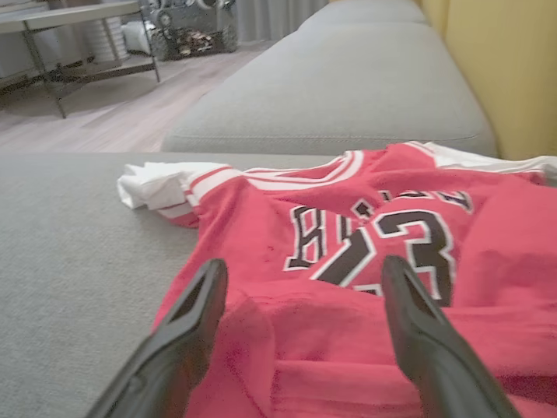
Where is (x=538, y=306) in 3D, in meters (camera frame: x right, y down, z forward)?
(0.115, 0.043, 0.159)

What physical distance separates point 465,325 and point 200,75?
2694 millimetres

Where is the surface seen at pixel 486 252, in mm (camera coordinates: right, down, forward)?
(110, 23, 195)

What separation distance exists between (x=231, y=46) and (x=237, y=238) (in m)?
3.328

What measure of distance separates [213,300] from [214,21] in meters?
3.551

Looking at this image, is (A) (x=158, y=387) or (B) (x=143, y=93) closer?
(A) (x=158, y=387)

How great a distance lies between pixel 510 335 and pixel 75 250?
29.5cm

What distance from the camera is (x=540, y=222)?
20.5 centimetres

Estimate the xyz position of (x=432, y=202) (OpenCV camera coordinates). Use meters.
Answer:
(0.100, -0.004, 0.246)

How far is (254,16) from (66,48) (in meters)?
1.585

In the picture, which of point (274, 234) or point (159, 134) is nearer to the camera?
point (274, 234)

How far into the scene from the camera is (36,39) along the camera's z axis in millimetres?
2567

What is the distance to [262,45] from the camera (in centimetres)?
345.2

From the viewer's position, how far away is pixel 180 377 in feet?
0.249

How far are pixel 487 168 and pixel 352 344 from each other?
0.823 feet

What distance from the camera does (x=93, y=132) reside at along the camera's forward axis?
1.796m

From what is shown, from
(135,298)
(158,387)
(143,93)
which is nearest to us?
(158,387)

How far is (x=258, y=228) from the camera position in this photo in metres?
0.261

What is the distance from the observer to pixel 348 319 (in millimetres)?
179

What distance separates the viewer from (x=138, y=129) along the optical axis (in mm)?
1780

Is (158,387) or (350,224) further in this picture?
(350,224)

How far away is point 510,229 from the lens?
206 millimetres

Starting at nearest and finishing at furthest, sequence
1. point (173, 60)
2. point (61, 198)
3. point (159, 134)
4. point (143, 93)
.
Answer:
point (61, 198)
point (159, 134)
point (143, 93)
point (173, 60)
